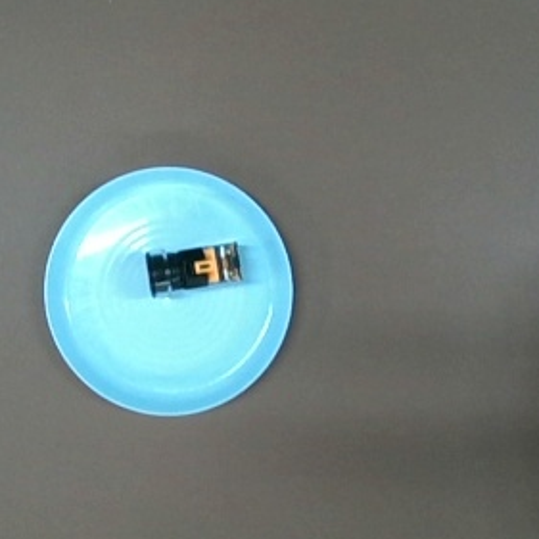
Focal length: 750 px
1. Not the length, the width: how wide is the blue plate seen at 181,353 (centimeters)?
18.7 cm
